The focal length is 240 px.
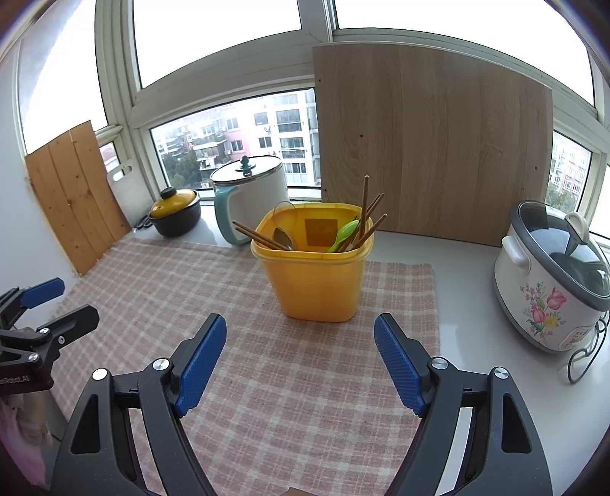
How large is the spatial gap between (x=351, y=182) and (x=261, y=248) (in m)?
0.30

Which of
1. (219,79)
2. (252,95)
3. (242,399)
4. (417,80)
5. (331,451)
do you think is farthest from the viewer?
(252,95)

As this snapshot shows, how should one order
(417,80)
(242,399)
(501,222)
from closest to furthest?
(242,399) → (417,80) → (501,222)

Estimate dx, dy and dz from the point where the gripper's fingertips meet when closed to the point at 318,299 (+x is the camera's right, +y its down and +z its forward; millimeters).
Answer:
(22, 22, 168)

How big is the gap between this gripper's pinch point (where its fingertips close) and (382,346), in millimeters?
48

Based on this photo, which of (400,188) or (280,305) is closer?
(280,305)

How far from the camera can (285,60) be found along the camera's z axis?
1.262ft

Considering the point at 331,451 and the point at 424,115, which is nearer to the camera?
the point at 331,451

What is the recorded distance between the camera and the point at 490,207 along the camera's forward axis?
1.237 feet

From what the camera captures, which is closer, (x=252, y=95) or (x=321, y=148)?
(x=321, y=148)

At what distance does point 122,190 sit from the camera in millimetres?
632

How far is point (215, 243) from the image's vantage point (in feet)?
1.78

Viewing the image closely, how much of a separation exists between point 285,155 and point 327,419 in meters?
0.62

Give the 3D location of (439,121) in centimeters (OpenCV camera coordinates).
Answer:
(26.7, -25.4, 33.8)

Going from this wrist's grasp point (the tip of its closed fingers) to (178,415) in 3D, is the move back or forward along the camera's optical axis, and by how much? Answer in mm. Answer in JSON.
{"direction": "back", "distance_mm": 74}

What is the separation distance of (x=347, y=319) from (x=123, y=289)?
20.24 inches

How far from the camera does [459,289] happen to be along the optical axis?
0.34 metres

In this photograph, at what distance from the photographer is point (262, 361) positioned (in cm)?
30.0

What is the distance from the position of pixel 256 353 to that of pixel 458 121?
54.2 cm

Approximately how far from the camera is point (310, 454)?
0.637 ft

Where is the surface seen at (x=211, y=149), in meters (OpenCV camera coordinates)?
(-0.291, -0.338, 0.671)

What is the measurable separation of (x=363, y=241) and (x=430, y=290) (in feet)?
0.64

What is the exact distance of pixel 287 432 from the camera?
21.9cm

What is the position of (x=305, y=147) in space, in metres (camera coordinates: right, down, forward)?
(0.013, -0.289, 0.592)

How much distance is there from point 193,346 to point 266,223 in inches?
9.83

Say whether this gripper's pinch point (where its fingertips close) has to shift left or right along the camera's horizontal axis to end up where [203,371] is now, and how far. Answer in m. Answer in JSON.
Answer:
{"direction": "left", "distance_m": 0.041}

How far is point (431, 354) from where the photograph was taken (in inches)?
10.47
